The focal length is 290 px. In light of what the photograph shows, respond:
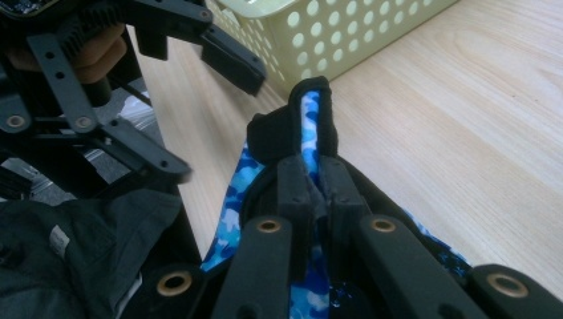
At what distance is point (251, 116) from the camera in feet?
0.805

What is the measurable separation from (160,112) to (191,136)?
0.057 metres

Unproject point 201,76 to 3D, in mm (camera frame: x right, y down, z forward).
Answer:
(-82, -85, 297)

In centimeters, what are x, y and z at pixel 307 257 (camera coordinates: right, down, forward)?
(0.7, 2.7, 7.8)

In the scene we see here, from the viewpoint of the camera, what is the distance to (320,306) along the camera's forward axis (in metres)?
0.078

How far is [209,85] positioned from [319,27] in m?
0.133

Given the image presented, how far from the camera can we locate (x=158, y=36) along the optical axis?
16.8 cm

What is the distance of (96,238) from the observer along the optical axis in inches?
12.12

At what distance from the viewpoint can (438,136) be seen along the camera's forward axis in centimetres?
18.8

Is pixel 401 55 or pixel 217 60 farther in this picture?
pixel 401 55

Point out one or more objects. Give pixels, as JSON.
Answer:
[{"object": "glove", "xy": [306, 112]}]

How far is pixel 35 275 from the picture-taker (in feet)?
0.855

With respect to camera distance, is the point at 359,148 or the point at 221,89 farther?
the point at 221,89

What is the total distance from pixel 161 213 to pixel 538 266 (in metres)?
0.313

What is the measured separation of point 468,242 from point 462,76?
0.408 feet

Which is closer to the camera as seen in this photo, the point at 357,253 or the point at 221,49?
the point at 357,253

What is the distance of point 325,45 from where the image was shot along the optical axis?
0.210 m

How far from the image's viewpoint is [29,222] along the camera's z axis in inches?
12.36
